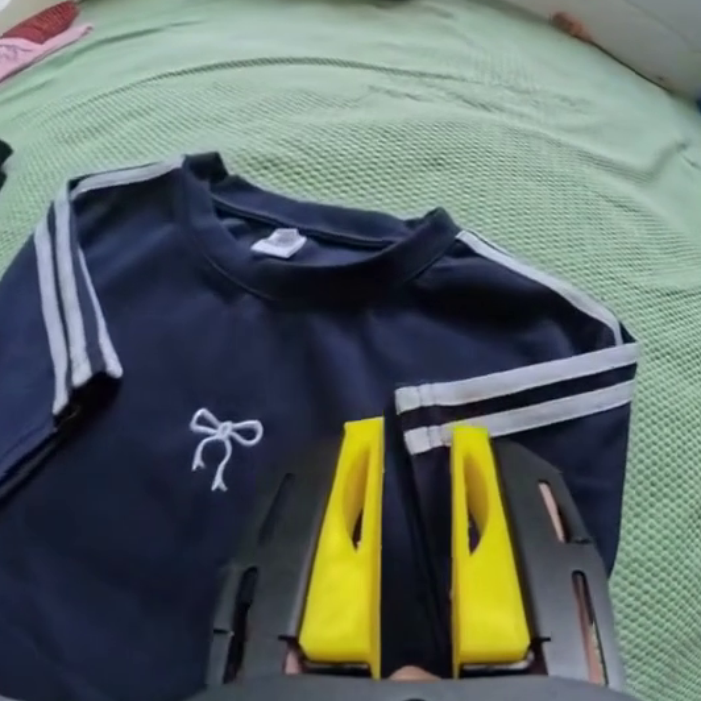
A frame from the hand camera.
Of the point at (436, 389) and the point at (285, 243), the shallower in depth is the point at (436, 389).
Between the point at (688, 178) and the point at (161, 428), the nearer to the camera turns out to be the point at (161, 428).
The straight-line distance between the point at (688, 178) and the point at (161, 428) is 706 millimetres.
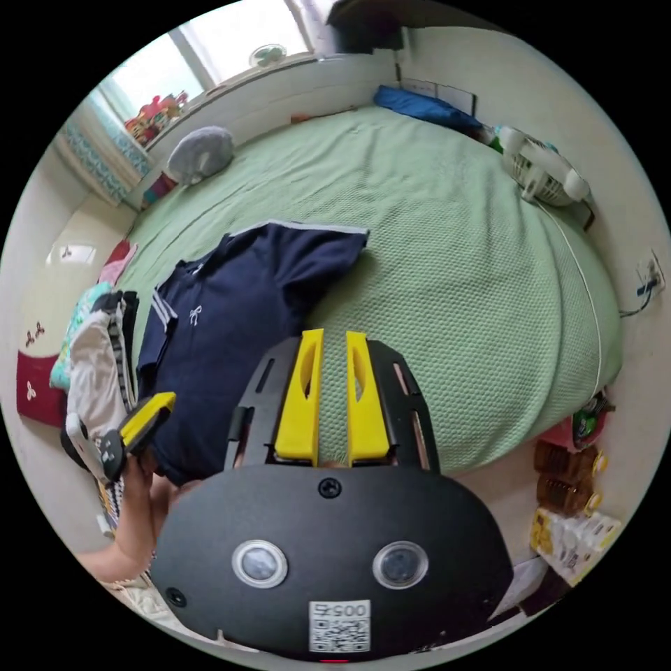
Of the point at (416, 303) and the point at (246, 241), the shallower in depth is the point at (416, 303).
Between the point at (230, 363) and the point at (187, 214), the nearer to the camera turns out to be the point at (230, 363).
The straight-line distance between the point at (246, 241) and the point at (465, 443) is 476 millimetres.
